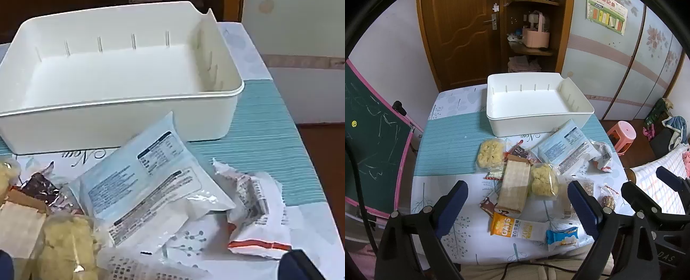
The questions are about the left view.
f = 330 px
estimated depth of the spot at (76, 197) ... 353 mm.
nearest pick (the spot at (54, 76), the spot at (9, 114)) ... The spot at (9, 114).
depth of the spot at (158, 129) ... 341 mm.
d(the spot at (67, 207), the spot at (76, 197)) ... 15 mm.
